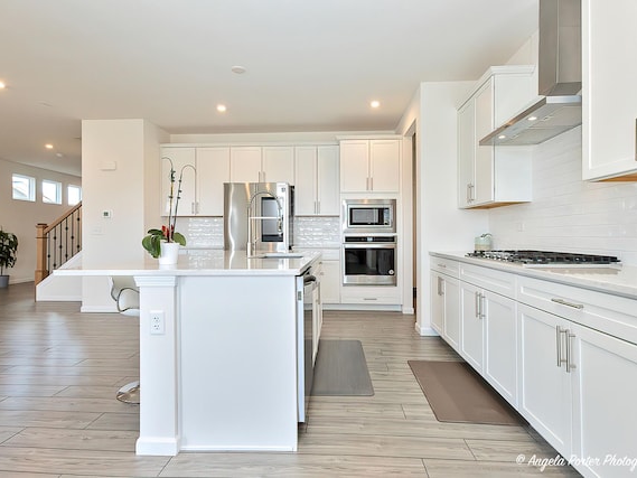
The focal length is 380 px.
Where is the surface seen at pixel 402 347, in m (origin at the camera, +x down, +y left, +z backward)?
(1.02, -0.79, -3.52)

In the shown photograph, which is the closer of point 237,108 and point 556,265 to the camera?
point 556,265

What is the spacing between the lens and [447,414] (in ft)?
7.26

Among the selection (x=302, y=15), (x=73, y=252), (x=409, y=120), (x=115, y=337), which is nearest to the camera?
(x=302, y=15)

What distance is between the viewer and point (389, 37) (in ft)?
10.1

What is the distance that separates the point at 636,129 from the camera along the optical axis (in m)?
1.52

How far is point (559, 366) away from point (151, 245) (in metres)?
2.12

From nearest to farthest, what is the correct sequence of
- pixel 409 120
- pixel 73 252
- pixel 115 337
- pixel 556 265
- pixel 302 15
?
pixel 556 265 → pixel 302 15 → pixel 115 337 → pixel 409 120 → pixel 73 252

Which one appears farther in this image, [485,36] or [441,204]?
[441,204]

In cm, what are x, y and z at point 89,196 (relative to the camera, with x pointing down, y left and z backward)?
(-58, 315, -519)

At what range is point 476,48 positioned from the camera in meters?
3.28

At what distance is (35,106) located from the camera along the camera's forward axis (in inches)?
184

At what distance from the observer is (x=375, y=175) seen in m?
5.07

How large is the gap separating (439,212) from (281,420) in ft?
9.23

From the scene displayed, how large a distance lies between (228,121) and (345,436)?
448cm

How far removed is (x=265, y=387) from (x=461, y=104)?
326 centimetres

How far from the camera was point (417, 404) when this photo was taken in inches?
92.3

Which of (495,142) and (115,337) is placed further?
(115,337)

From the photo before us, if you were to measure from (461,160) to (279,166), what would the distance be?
2613mm

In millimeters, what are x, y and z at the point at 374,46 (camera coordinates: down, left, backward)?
(-1649, -480, -3215)

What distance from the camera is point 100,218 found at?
5203mm

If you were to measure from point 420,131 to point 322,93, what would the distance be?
1182mm

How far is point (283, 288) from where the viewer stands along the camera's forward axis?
1861mm
